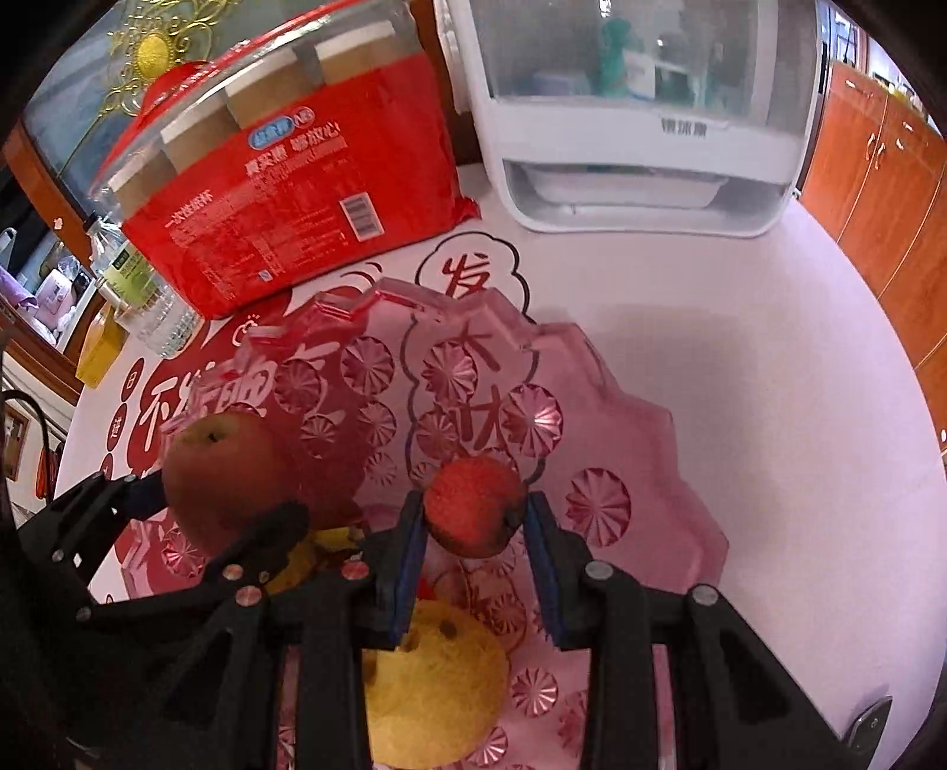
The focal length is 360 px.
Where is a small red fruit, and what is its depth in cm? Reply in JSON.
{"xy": [474, 503], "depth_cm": 10.4}
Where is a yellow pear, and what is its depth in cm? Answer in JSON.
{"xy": [432, 693], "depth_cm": 8.6}
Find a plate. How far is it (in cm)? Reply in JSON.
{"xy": [622, 414], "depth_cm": 11.6}
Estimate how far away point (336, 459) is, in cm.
18.6
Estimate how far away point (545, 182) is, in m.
0.21
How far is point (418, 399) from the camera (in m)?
0.17
